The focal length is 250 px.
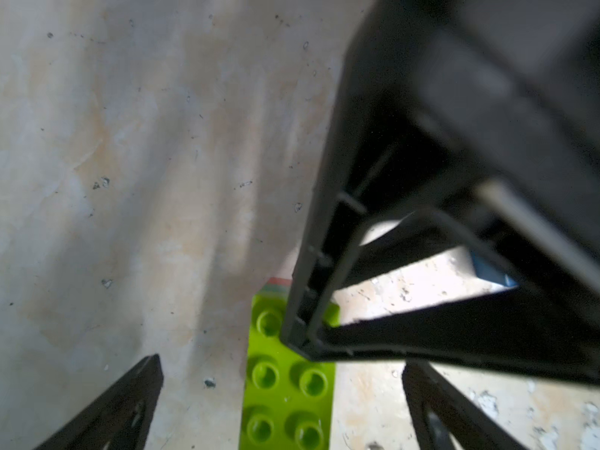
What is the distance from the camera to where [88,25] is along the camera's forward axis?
0.484 ft

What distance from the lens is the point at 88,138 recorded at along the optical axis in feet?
0.477

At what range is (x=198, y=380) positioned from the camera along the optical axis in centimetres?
14.0

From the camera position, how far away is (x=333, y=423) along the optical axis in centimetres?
13.7

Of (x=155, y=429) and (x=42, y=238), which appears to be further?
(x=42, y=238)

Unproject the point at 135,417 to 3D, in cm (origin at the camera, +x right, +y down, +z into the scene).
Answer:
(-4.3, 4.7, 6.4)

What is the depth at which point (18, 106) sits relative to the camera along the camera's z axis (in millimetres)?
148

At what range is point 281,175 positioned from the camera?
14.0cm

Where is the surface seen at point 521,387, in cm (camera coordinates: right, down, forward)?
(11.2, 7.7, 13.4)

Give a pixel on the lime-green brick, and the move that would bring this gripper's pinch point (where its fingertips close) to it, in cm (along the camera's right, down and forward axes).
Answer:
(285, 408), offset (0.0, 1.1, -0.5)

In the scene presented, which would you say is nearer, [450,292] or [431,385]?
[431,385]

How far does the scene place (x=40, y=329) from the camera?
0.145m

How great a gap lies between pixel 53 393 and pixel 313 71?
23.5 cm

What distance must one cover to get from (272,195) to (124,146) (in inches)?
3.67

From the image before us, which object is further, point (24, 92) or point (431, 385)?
point (24, 92)

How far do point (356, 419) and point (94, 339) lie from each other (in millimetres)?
157

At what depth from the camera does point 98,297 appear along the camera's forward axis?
0.470ft

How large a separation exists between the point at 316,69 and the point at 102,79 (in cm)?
12.9
